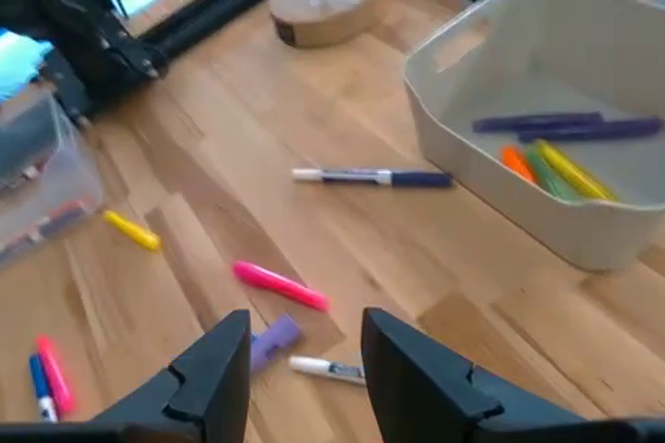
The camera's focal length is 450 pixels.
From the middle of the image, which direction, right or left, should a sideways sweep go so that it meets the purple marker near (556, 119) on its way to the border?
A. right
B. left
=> A
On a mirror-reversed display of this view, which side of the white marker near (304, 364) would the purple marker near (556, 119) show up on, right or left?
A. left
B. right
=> A
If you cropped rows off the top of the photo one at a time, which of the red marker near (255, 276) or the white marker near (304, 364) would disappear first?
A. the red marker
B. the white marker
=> A
